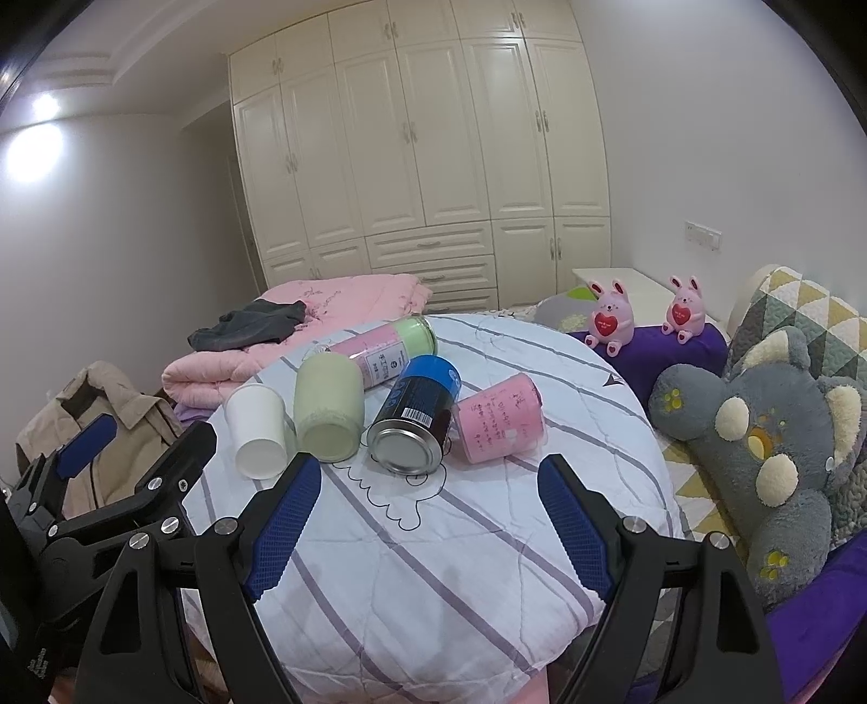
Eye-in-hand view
Operator: Is the pink cup located at [501, 421] narrow enough to fit between fingers that open to 120 millimetres?
A: Yes
B: No
Robot: A
Operator: Taking the beige jacket located at [149, 426] as the fixed target, in which direction, right or left, must the pink cup located at [501, 421] travel within the frame?
A: left
B: right
Robot: A
Operator: For a robot that picked up the blue can located at [407, 434], which way would it carry it to reach the beige jacket located at [149, 426], left or right in the frame?
A: right
B: left
Robot: B
